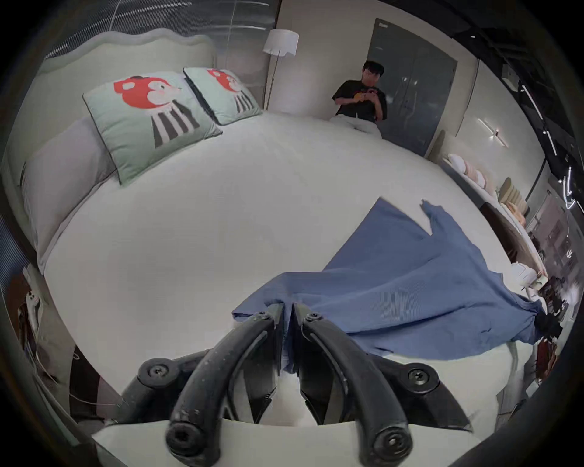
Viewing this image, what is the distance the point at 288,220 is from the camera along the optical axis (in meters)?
0.283

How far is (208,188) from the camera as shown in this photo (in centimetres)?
31.4

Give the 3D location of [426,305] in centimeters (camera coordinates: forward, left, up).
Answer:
(16.8, -17.4, -9.3)

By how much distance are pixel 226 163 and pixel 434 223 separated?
555 millimetres

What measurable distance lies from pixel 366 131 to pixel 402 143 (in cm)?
171.8

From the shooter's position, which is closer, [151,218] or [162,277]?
[162,277]

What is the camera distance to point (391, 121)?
2.065 meters

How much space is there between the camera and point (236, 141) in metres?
0.511

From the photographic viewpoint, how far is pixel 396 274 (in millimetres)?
204

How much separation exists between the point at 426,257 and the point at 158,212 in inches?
18.54

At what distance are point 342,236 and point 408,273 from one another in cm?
12.0

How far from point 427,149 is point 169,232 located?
3.498 metres

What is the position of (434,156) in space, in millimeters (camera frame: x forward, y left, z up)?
(2069, -2391, 1291)

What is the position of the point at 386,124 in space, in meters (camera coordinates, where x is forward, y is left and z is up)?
(2.123, -1.486, 1.726)

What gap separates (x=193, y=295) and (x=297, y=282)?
0.408 ft

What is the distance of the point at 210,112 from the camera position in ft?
2.088

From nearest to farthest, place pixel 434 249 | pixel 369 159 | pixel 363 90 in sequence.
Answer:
pixel 434 249, pixel 369 159, pixel 363 90

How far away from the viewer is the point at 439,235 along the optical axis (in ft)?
0.922

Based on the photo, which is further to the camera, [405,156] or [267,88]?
[267,88]

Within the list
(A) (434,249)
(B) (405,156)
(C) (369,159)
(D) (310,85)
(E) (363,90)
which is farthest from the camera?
(D) (310,85)

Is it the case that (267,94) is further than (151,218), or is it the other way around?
(267,94)

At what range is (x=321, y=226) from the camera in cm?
28.4

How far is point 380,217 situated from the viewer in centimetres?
31.2
